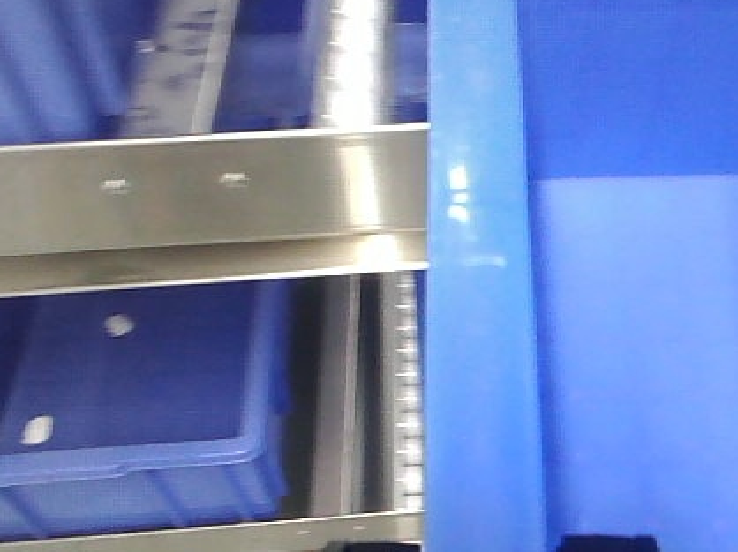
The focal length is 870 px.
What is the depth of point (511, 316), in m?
0.12
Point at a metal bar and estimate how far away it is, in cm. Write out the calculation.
Pixel: (173, 99)
Edges: (152, 40), (227, 56)
Size in pixels = √((227 - 152)² + (56 - 40)²) = 77 px
Actual size ≈ 4.1 cm
Distance from the camera = focal length × actual size / size in pixels = 870 × 4.1 / 77 = 46.3 cm
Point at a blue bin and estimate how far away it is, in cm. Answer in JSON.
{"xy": [108, 410], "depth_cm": 91.8}
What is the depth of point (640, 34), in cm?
27.6
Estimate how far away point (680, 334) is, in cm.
30.4
